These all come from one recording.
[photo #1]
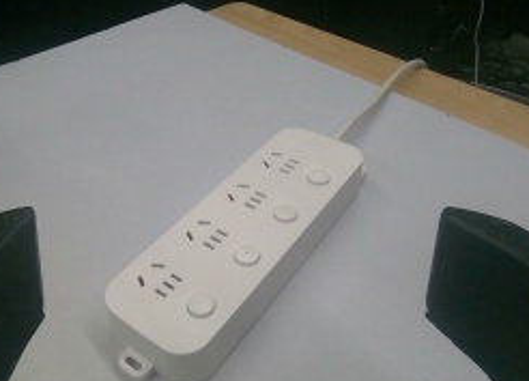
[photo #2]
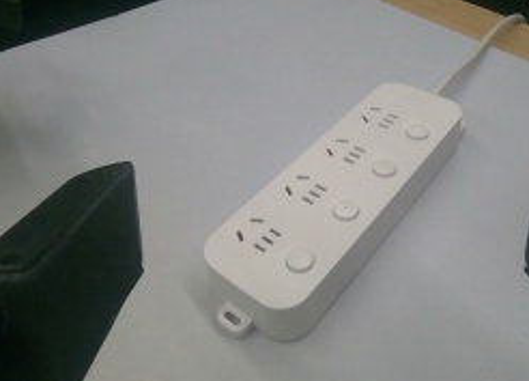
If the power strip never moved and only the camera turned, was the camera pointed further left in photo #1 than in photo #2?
no

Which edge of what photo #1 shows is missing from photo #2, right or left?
right

